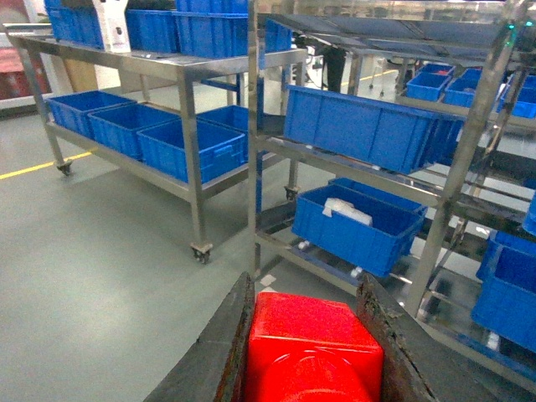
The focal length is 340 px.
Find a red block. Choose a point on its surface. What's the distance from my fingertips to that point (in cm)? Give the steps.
Where the fingertips would meet: pixel (301, 285), depth ≈ 10.1 cm
Red block: pixel (315, 348), depth ≈ 7.8 cm
Forward = object depth - fingertip depth = 7.8 - 10.1 = -2.3 cm
Right of the fingertips ≈ 0.1 cm
Down from the fingertips ≈ 1.0 cm
Distance = √(forward² + right² + down²) = √((-2.3)² + 0.1² + 1.0²) = 2.5 cm
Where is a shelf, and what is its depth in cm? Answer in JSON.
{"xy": [469, 142], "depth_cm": 76.7}
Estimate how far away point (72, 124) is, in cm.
200.6
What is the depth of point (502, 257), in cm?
120.6
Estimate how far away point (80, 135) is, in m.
1.965
